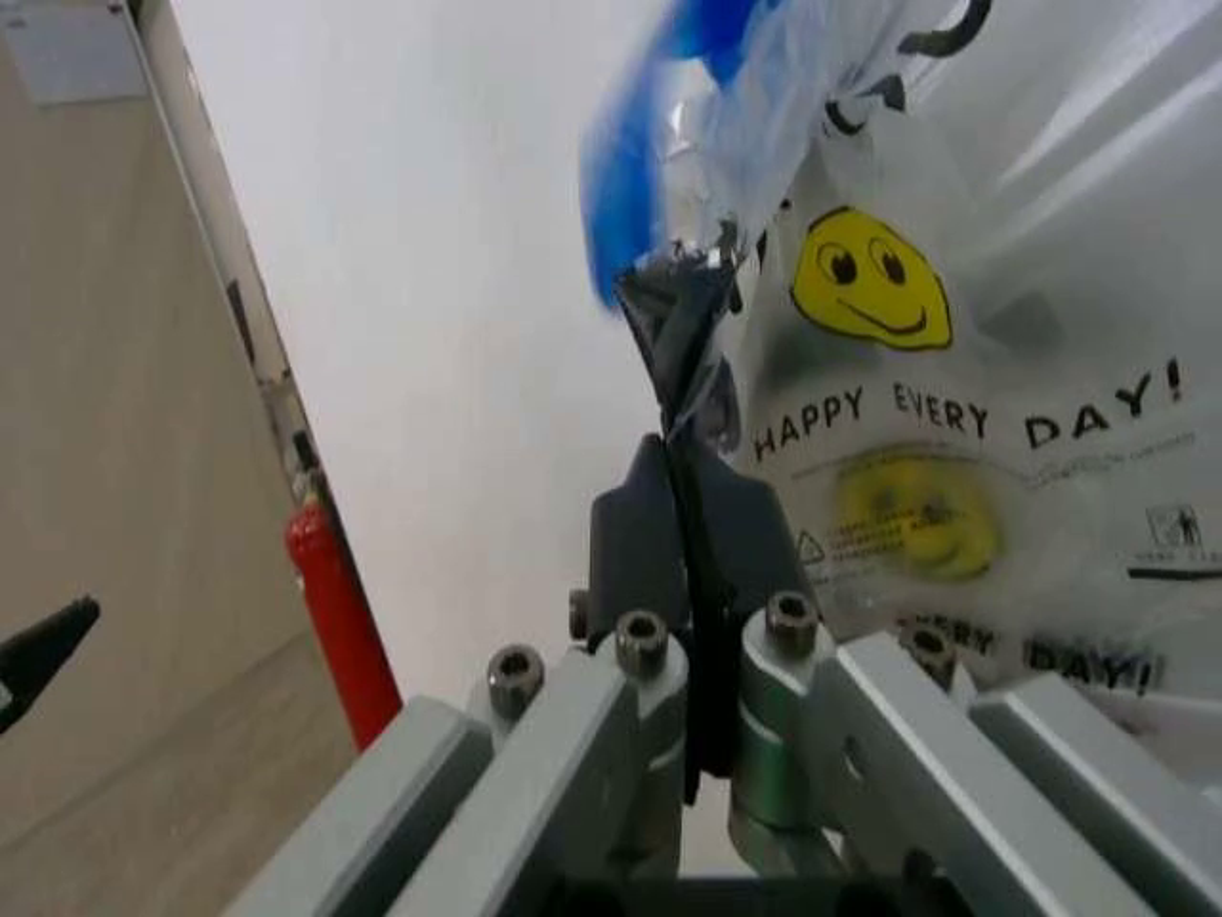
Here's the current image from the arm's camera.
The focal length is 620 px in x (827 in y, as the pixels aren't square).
What's the camera depth reading for the yellow smiley near 863,285?
a) 35.9 centimeters b) 17.6 centimeters c) 8.7 centimeters
a

How long is the yellow smiley near 863,285, measured along its longest visible side?
a) 4.6 centimeters b) 2.6 centimeters c) 1.4 centimeters d) 8.3 centimeters
d

